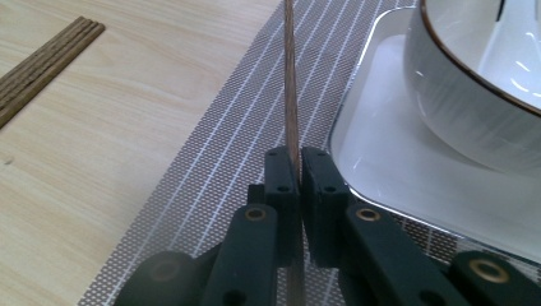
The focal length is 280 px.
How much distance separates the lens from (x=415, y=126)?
0.162 metres

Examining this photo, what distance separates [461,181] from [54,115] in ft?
0.809

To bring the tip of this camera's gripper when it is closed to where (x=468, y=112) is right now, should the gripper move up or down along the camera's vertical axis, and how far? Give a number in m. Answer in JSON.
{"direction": "up", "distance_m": 0.023}

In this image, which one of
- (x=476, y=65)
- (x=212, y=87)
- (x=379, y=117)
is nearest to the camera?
(x=476, y=65)

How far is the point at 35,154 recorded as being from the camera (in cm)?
16.4

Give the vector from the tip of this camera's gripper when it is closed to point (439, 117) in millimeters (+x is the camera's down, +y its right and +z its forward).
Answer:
(-24, 65, 7)

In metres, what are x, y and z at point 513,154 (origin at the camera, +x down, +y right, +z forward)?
(0.000, 0.090, 0.102)

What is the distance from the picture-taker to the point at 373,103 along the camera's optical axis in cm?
17.0

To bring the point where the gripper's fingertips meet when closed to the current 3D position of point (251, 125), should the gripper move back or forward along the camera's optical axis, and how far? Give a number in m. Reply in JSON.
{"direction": "forward", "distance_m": 0.056}

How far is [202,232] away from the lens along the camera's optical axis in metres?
0.138

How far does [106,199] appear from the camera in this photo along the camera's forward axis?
14.9 cm

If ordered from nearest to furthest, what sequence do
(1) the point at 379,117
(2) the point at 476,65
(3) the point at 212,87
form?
(2) the point at 476,65, (1) the point at 379,117, (3) the point at 212,87

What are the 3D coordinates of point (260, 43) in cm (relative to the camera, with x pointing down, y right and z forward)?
(-8.1, -0.6, 20.3)

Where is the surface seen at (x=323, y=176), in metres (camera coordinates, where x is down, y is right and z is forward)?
(0.007, 0.016, 0.083)

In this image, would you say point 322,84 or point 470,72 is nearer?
point 470,72

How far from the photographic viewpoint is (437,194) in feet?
0.467

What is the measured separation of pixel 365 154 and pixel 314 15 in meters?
0.128

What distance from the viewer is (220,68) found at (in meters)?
0.194

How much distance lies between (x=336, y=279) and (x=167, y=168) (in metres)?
0.105

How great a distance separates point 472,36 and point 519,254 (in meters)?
0.108

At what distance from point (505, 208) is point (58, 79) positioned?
11.22 inches

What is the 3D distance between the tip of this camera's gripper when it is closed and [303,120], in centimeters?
6.4

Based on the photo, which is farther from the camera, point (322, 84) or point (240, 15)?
point (240, 15)

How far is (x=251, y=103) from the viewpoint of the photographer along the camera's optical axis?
0.580 ft

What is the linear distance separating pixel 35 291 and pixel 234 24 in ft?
0.671

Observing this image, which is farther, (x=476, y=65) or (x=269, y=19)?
(x=269, y=19)

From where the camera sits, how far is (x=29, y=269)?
133mm
